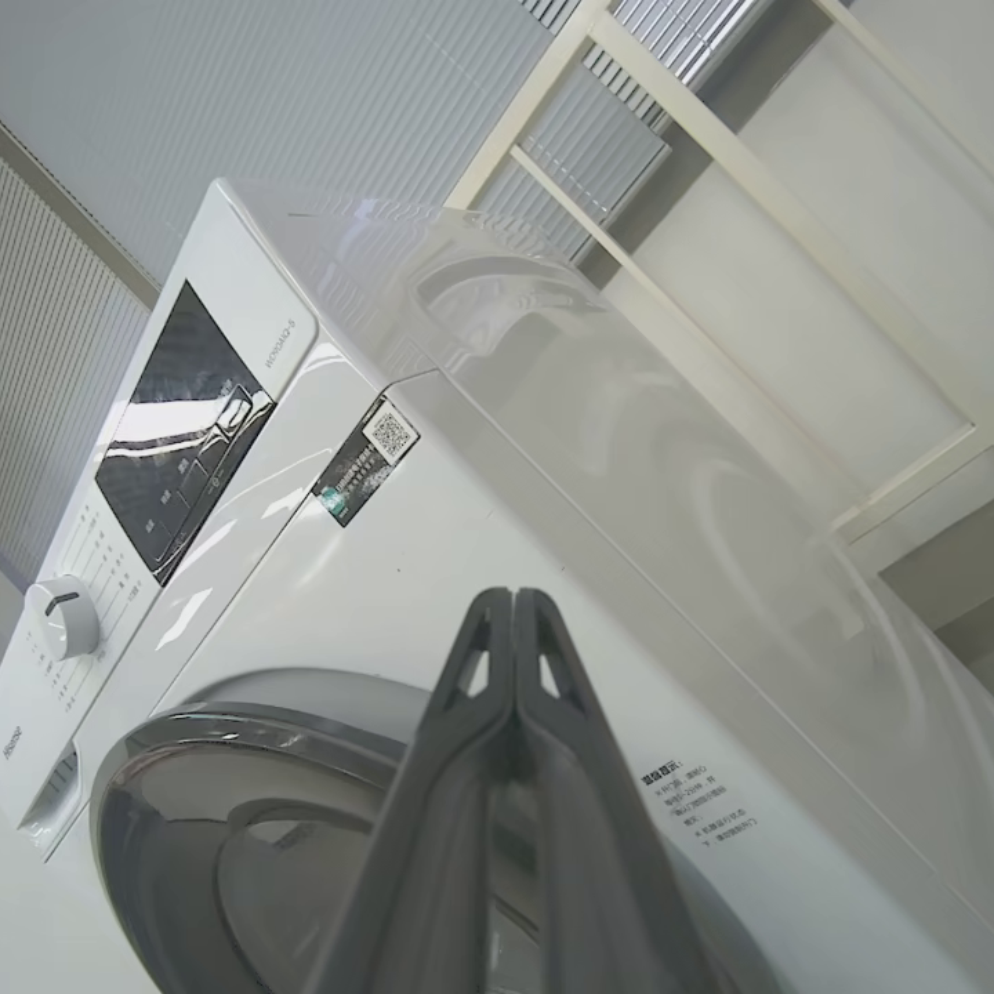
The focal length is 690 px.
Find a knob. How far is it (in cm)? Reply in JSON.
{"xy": [57, 598], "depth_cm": 42.6}
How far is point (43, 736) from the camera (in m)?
0.518
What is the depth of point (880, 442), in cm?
100.7
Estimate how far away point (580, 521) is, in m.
0.313
